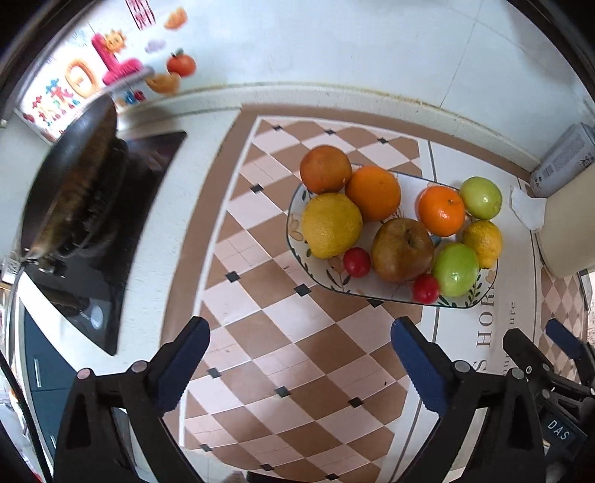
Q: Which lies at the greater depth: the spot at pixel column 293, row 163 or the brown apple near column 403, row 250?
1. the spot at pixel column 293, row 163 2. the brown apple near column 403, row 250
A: 1
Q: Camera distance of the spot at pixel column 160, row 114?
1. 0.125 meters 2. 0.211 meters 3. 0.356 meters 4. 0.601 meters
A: 3
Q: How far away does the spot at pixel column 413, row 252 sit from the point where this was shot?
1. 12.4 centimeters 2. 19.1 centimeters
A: 2
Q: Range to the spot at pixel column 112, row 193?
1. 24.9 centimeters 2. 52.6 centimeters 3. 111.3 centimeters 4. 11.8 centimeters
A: 1
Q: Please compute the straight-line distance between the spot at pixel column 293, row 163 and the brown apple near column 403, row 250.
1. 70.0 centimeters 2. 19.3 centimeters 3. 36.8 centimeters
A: 2
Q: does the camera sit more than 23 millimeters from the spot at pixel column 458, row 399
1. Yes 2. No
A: 1
